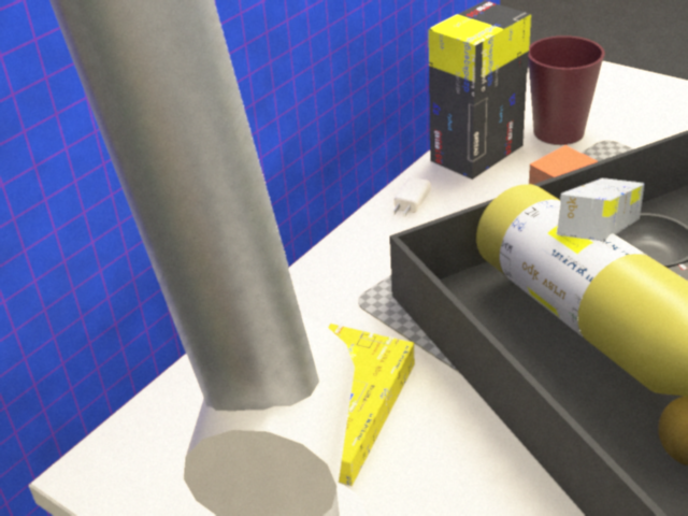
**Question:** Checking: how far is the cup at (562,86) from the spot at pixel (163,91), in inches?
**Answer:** 29.8

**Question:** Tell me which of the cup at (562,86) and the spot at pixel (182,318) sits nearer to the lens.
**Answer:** spot at pixel (182,318)

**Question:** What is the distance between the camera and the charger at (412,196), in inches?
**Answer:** 41.8

